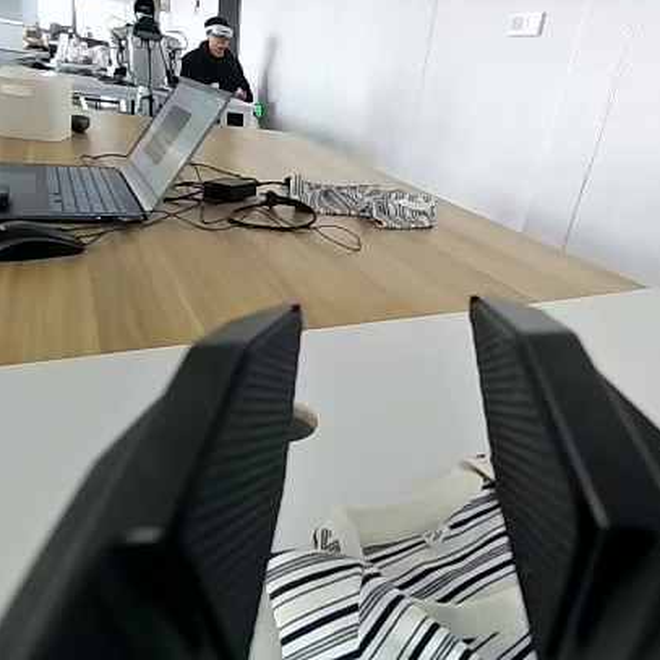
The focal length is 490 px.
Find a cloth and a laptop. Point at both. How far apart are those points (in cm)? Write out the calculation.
Cloth: at (393, 210), depth ≈ 104.2 cm
Laptop: at (47, 193), depth ≈ 73.6 cm
Offset across the image ≈ 54.4 cm
Depth offset = 104.2 - 73.6 = 30.6 cm
Distance = √(offset across the image² + depth offset²) = √(54.4² + 30.6²) = 62.4 cm
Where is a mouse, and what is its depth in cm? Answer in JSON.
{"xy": [12, 242], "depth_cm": 53.6}
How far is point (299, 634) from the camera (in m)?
0.226
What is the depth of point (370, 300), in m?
0.624
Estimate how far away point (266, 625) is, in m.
0.230
